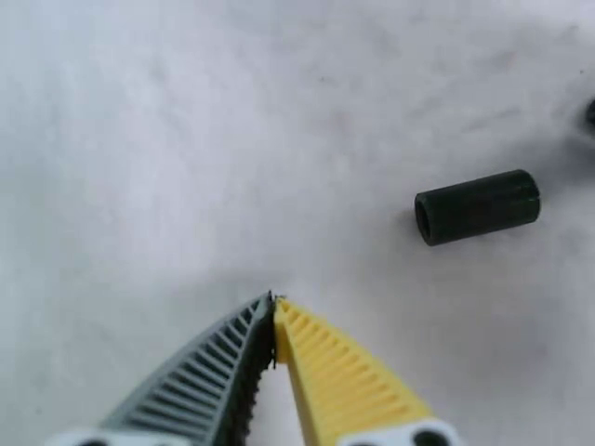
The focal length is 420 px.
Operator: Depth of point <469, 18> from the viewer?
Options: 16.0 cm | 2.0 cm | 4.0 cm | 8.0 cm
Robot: 16.0 cm
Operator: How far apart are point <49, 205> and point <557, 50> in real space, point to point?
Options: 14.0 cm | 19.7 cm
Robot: 19.7 cm
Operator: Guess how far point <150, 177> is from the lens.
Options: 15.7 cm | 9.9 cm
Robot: 15.7 cm
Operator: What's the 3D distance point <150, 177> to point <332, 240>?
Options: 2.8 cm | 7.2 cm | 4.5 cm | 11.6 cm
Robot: 7.2 cm
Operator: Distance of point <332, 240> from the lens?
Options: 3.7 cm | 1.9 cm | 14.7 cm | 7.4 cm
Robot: 14.7 cm
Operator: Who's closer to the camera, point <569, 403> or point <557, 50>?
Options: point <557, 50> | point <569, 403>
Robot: point <569, 403>
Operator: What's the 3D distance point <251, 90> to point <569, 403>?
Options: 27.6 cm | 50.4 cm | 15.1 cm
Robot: 15.1 cm
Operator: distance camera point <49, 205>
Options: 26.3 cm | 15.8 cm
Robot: 15.8 cm
